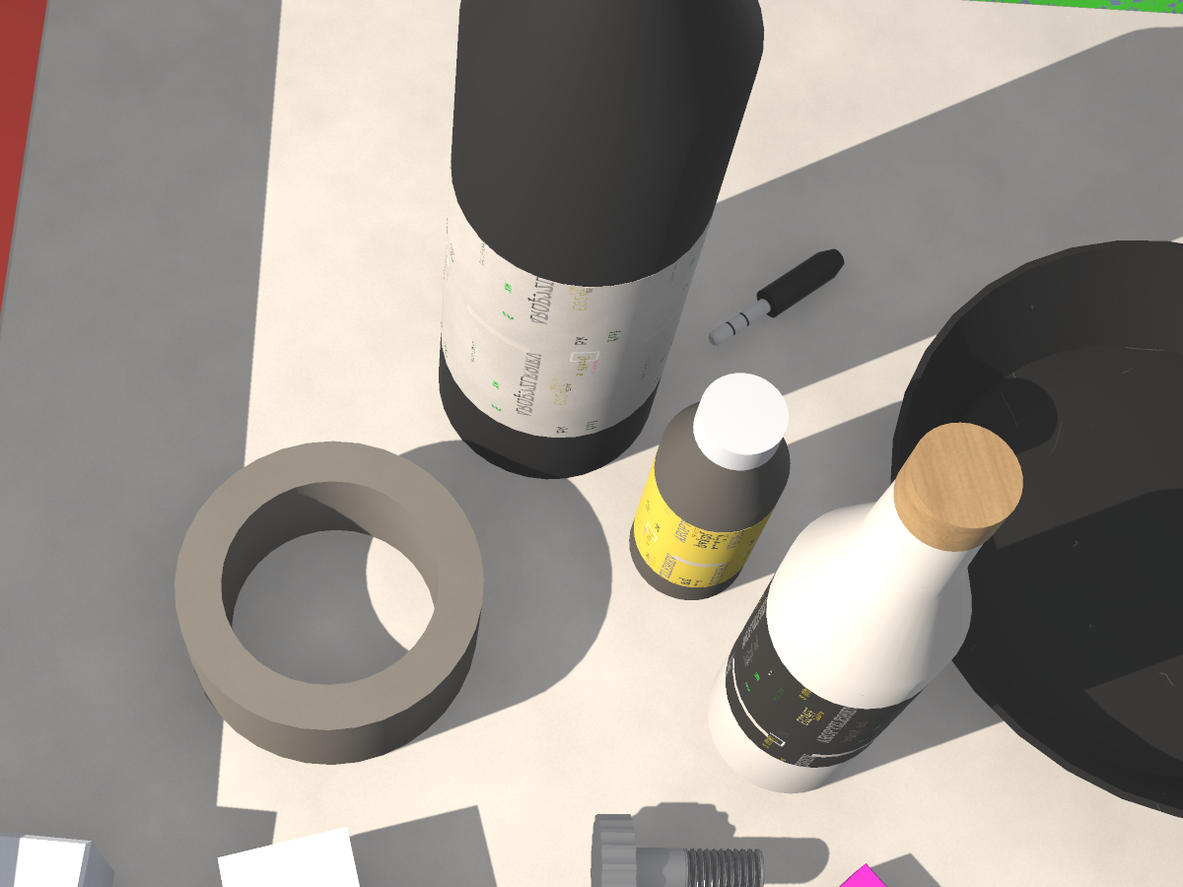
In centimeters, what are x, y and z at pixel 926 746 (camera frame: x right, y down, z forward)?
(12.7, 11.5, 66.7)

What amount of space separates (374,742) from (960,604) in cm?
22.2

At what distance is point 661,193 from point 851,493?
23.2 centimetres

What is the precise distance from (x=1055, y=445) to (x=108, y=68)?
0.43 metres

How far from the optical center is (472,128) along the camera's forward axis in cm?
51.6

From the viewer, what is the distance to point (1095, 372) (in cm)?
73.8

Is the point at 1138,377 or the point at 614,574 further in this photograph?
the point at 1138,377

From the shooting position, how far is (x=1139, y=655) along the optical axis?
2.255 ft

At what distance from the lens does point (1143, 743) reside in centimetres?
67.3

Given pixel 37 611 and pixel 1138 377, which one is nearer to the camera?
pixel 37 611

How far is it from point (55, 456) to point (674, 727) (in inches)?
10.22

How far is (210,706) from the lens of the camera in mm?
645

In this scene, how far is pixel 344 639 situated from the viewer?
2.168 feet

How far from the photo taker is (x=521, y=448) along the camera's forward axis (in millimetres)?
673

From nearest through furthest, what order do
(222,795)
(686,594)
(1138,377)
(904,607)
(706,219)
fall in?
1. (904,607)
2. (706,219)
3. (222,795)
4. (686,594)
5. (1138,377)

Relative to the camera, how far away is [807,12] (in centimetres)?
80.6

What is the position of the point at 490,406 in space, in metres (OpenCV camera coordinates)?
(-0.038, -0.014, 0.653)

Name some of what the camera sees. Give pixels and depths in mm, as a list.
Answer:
- plug (784, 293): 728 mm
